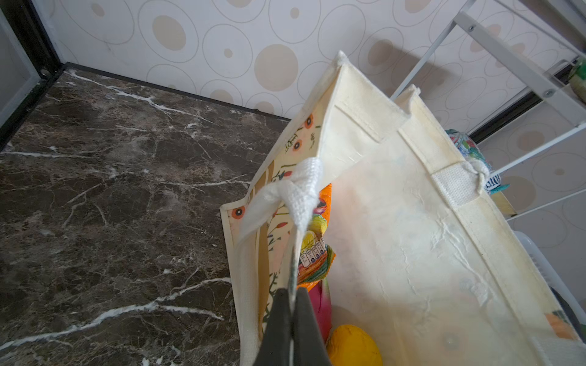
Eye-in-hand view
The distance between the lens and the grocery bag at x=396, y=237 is 24.1 centimeters.
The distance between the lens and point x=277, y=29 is 42.2 centimeters.
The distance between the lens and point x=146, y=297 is 26.3 centimeters.
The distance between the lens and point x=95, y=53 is 41.0 centimeters.
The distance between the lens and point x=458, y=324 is 20.6 centimeters.
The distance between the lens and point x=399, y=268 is 24.5 centimeters.
